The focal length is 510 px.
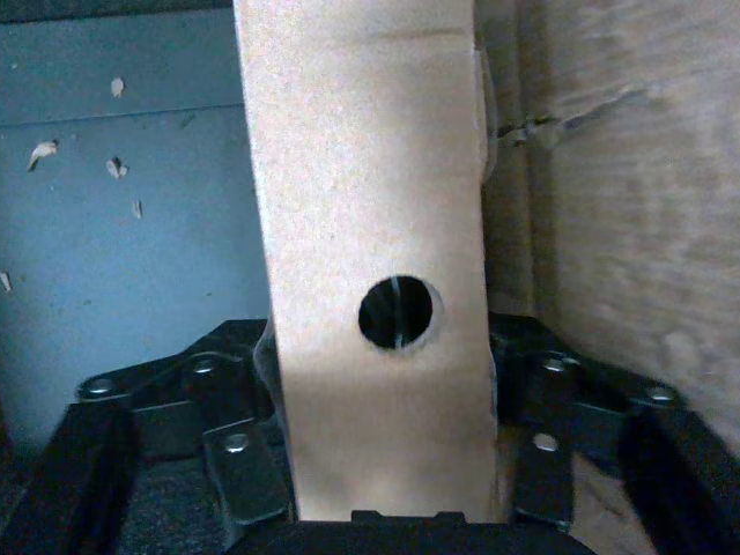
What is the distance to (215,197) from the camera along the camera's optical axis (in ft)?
0.80

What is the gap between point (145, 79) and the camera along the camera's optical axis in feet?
0.68

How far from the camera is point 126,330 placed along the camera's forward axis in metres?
0.25

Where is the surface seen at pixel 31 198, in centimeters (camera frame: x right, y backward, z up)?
(-15.8, -23.0, 3.7)

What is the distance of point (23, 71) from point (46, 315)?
0.372 ft

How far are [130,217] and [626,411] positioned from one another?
0.729 feet

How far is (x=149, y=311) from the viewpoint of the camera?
0.823 ft

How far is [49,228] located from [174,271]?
0.06m

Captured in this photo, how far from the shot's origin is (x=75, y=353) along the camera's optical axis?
9.84 inches

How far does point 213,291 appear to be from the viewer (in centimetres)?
25.4

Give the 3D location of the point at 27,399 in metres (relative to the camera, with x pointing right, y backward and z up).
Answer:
(-0.177, -0.251, -0.063)

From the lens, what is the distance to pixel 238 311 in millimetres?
259

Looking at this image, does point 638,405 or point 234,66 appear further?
point 234,66

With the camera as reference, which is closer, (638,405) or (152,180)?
(638,405)

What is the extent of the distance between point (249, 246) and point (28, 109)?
0.11 m

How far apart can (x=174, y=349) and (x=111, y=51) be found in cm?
14.1

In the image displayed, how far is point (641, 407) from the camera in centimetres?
10.5

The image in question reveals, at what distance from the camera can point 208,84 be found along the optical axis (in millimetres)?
213

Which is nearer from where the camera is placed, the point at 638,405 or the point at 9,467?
the point at 638,405

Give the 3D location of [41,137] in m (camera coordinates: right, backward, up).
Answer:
(-0.150, -0.224, 0.064)
